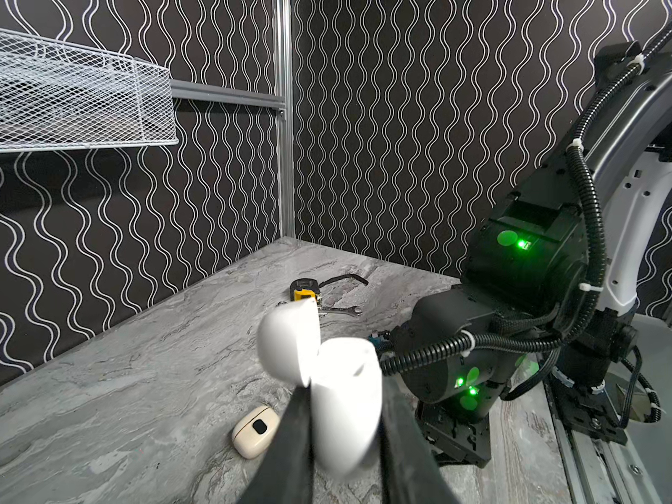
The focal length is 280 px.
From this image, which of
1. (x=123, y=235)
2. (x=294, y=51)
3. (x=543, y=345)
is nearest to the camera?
(x=543, y=345)

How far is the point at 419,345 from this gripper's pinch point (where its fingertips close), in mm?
143

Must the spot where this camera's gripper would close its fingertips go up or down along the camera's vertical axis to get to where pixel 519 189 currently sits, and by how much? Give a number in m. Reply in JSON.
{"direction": "up", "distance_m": 0.106}

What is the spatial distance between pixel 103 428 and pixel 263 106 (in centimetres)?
74.9

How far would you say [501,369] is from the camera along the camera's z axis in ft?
0.756

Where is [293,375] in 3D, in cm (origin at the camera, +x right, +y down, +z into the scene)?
(-1.1, 3.1, 8.0)

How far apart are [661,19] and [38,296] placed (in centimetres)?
112.7

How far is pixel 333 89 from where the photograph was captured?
798mm

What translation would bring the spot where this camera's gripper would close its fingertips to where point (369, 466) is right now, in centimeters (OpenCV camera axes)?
(0.2, 0.0, -3.0)

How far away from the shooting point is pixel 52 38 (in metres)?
0.428

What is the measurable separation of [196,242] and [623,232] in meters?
0.807

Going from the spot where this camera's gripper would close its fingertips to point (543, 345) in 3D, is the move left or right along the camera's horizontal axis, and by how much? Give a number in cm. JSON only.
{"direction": "right", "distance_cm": 15.9}

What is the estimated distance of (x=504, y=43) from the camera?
560 mm

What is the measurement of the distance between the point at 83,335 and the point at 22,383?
0.375 ft

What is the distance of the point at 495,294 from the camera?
0.820ft

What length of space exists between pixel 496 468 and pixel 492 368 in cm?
20.9

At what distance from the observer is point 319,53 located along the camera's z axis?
0.786 meters

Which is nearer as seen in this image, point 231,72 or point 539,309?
point 539,309

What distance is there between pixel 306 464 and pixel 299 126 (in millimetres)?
945

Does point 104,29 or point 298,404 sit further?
point 104,29

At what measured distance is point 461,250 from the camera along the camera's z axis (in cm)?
75.8

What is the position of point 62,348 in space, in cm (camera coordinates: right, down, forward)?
(-47.0, 15.5, 52.2)

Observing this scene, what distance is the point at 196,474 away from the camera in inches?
13.24

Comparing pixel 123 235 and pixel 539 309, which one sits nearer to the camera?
pixel 539 309

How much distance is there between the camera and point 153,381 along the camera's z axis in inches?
17.55

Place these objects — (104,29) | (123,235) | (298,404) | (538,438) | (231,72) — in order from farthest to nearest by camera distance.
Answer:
1. (231,72)
2. (123,235)
3. (104,29)
4. (538,438)
5. (298,404)

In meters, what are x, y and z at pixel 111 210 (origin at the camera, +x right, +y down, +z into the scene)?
(-0.419, -0.075, 0.549)
